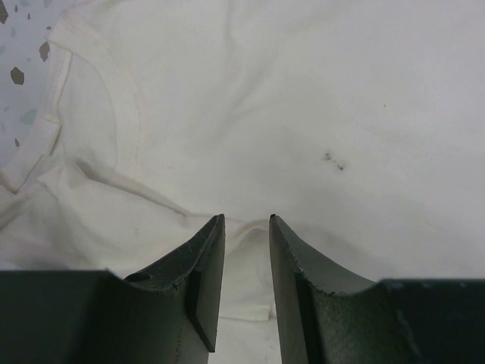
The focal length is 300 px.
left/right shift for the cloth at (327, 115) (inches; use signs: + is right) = +2
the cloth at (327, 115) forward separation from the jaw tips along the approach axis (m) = 0.08
